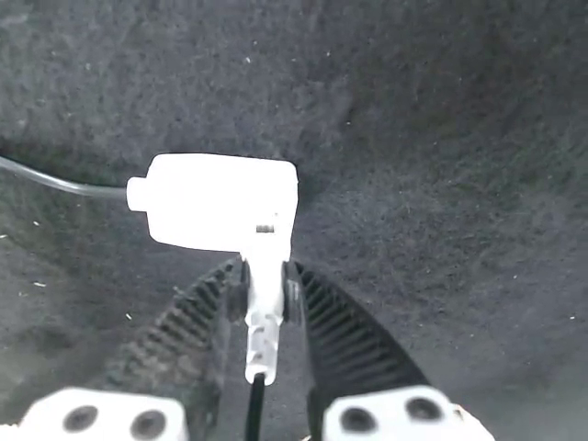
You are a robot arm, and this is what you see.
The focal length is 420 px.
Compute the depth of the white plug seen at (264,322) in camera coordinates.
11.3 cm
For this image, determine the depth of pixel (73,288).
18.3 cm
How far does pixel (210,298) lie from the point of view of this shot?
10.6 cm
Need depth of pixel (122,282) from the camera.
18.1 cm
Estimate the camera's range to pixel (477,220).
16.1 cm
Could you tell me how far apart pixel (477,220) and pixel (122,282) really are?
14.8 cm
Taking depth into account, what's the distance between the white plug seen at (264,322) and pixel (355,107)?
7.1 cm
